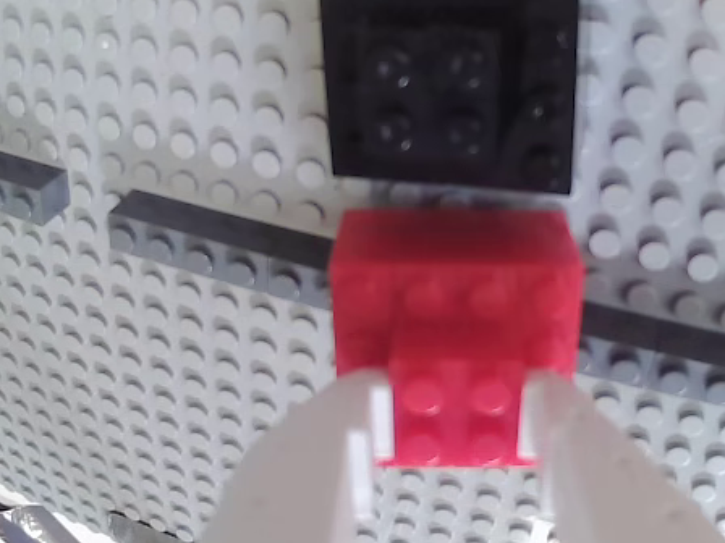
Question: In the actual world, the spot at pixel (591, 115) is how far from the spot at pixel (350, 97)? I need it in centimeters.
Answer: ~3.4 cm

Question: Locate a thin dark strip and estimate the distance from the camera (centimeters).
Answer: (219, 248), 14.0 cm

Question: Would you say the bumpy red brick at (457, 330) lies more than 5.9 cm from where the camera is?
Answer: yes

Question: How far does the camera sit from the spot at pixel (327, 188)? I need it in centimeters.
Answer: ~13.7 cm

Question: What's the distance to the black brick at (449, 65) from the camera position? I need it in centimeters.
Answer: ~9.8 cm

